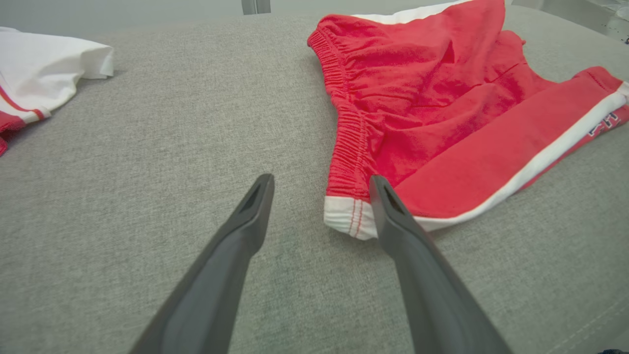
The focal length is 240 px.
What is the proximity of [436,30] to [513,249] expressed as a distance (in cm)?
22.2

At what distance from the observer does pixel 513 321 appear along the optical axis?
0.114 meters

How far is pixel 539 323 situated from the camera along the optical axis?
0.373 ft

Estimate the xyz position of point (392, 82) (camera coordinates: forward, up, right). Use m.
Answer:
(0.164, 0.059, 0.054)

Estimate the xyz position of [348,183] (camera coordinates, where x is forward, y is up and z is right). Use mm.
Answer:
(120, -7, 18)

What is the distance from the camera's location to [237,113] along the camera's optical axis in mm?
182

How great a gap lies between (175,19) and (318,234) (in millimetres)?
687

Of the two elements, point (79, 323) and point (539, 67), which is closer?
point (79, 323)

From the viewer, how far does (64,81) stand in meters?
0.188

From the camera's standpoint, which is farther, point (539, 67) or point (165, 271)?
point (539, 67)

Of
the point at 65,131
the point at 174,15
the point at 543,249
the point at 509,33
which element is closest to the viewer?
the point at 543,249

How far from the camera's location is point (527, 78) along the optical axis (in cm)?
20.0

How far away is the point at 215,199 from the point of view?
139mm

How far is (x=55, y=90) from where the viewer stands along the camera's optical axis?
0.186 meters

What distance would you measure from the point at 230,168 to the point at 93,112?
0.130 m

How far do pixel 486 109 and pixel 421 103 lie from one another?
0.153ft

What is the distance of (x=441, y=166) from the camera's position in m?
0.132

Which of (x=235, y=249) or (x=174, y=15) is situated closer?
(x=235, y=249)

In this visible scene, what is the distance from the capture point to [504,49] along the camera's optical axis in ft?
0.745

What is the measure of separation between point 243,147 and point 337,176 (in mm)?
74

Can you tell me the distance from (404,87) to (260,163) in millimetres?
109

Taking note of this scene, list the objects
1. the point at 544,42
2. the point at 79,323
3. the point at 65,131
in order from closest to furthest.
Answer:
the point at 79,323 → the point at 65,131 → the point at 544,42

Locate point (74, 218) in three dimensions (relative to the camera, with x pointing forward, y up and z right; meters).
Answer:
(0.128, -0.028, -0.133)
